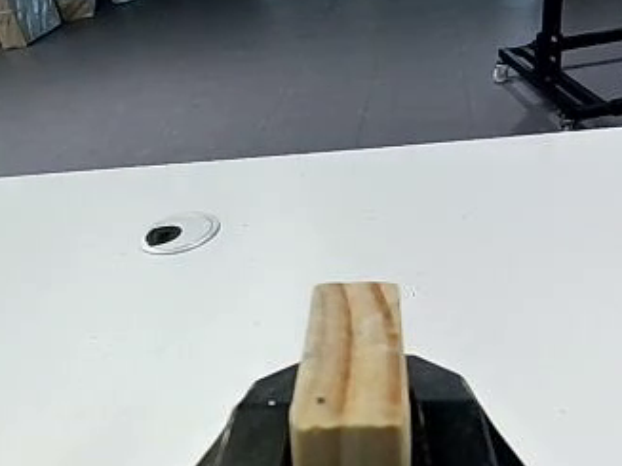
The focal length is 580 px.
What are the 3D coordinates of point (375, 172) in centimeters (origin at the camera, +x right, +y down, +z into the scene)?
(5.3, -4.8, 48.5)

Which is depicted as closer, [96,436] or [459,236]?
[96,436]

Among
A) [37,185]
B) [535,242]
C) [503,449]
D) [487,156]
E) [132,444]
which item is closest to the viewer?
[503,449]

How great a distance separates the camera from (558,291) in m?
0.311

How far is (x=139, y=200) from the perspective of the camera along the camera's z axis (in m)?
0.514

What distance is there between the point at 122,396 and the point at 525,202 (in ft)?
0.945

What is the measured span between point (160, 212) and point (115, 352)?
6.93 inches

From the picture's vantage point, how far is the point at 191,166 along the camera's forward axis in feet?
1.851

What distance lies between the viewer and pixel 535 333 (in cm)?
28.5

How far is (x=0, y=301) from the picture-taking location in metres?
0.407

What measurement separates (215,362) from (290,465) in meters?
0.254

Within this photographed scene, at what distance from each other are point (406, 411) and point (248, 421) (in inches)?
0.84

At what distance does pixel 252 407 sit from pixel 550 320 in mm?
256

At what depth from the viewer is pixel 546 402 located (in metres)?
0.244

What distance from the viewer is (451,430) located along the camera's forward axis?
67mm

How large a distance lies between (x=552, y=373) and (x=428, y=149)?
281 millimetres

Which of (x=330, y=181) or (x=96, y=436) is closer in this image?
(x=96, y=436)

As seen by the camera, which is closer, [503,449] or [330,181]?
[503,449]

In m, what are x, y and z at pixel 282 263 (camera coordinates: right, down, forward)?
(-0.019, 0.021, 0.389)

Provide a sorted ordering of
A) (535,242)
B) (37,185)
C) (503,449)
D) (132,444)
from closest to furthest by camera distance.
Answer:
(503,449), (132,444), (535,242), (37,185)

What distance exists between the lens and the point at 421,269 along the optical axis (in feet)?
1.161

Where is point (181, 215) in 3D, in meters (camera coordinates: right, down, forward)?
(-0.102, -0.012, 0.475)

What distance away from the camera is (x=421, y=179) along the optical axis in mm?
460
